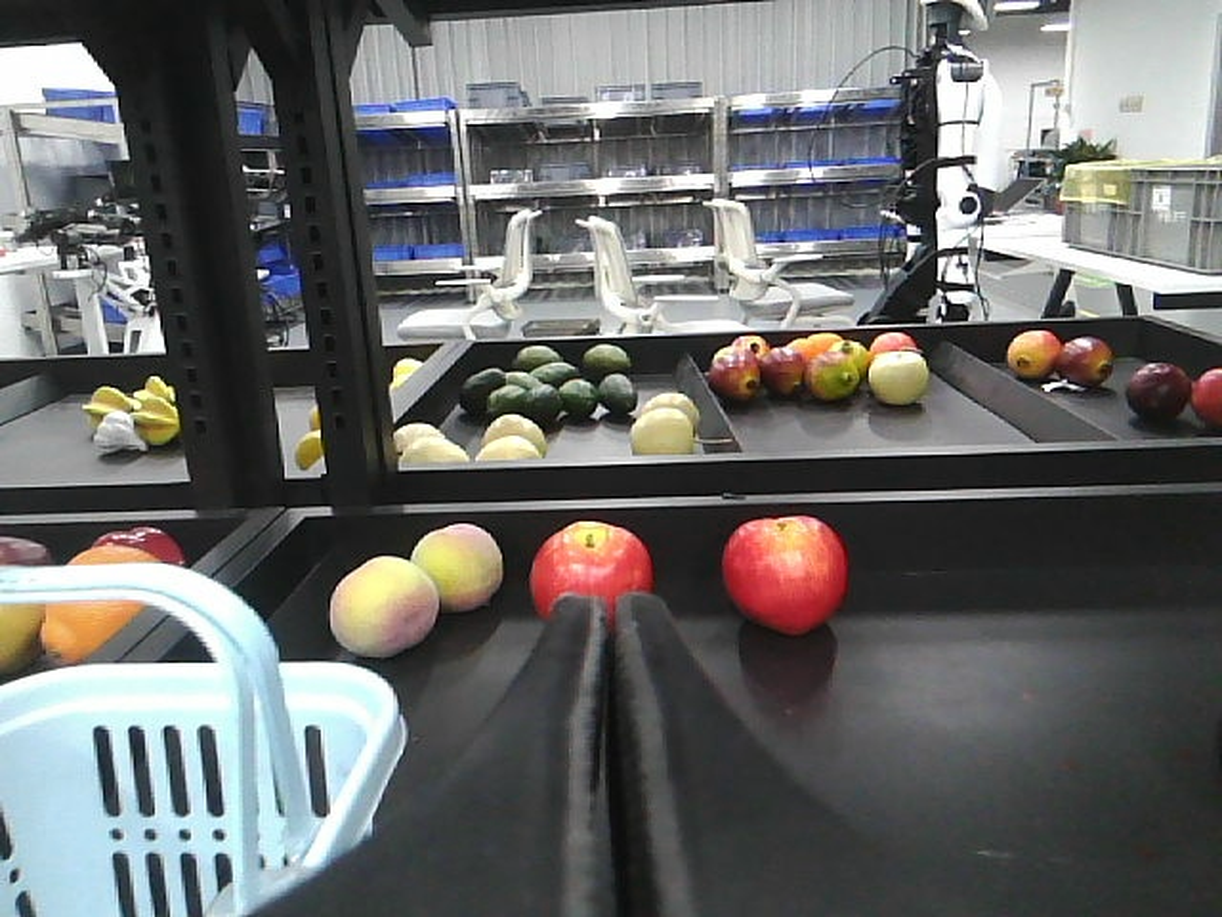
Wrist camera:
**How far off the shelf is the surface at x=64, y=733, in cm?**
Approximately 14.1 centimetres.

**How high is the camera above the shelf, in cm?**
Approximately 38.1 centimetres.

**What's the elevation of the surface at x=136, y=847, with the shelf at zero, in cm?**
Approximately 7.9 centimetres.

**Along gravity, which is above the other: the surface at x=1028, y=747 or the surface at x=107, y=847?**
The surface at x=107, y=847.

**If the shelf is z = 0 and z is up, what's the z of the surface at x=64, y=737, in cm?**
Approximately 13.9 centimetres.

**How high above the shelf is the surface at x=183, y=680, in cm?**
Approximately 15.9 centimetres.

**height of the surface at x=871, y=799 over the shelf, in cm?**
Approximately 0.0 centimetres.

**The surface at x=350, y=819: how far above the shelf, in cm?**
Approximately 16.1 centimetres.

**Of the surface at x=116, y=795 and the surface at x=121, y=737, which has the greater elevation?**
The surface at x=121, y=737.

